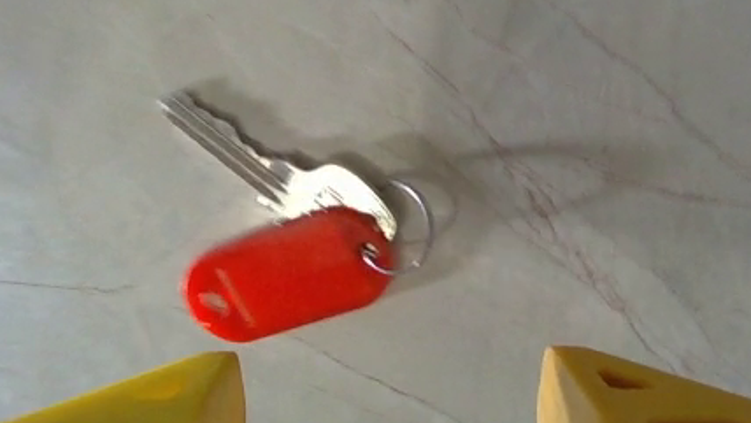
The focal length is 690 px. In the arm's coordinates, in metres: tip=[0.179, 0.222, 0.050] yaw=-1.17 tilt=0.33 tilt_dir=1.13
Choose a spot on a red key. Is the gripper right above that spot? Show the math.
Red key: pixel (309, 267)
Going straight down, the gripper lands at: (438, 258)
Offset right in the picture ≈ -0.025 m
Offset up in the picture ≈ -0.002 m
Picture right, in the arm's axes = (cos(yaw), sin(yaw)) = (cos(-1.17), sin(-1.17)) = (0.390, -0.921)
Picture up, in the arm's axes = (-sin(yaw), cos(yaw)) = (0.921, 0.390)
Move = offset right × picture right + offset up × picture up = -0.025 × (0.390, -0.921) + (-0.002) × (0.921, 0.390) = (-0.012, 0.022) m
New position = tip + move = (0.179, 0.222) + (-0.012, 0.022) = (0.167, 0.244) m
Distance to move = √((-0.012)² + 0.022²) = 0.025 m
Lined up (within 0.02 m)? 0.025 ≥ 0.02, so no
